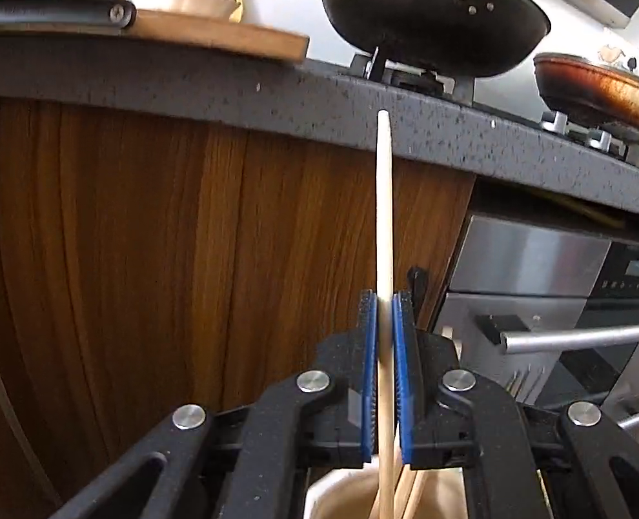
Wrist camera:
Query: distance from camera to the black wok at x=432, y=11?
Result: 38.1 cm
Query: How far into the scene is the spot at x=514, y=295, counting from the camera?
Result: 36.9 cm
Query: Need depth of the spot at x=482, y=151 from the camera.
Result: 26.6 cm
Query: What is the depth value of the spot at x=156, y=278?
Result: 31.0 cm
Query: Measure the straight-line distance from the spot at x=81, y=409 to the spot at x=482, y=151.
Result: 47.7 cm
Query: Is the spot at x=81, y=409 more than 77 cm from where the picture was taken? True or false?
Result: False
